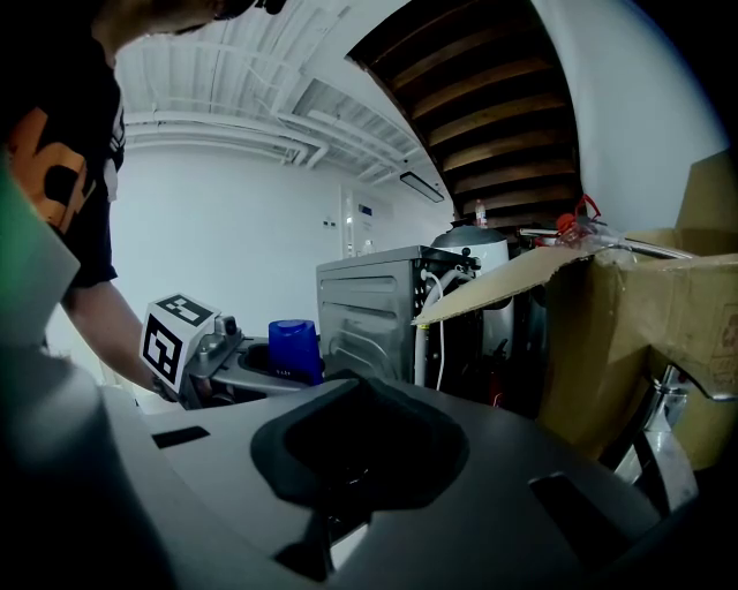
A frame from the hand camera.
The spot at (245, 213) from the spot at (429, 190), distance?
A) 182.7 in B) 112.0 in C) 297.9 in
B) 112.0 in
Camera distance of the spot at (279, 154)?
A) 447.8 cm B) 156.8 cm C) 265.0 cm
B) 156.8 cm
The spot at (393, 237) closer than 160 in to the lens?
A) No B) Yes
B) Yes
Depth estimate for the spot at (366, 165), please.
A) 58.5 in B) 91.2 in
B) 91.2 in
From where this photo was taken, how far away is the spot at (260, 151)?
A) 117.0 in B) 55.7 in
B) 55.7 in
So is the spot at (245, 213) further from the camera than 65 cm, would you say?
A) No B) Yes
B) Yes
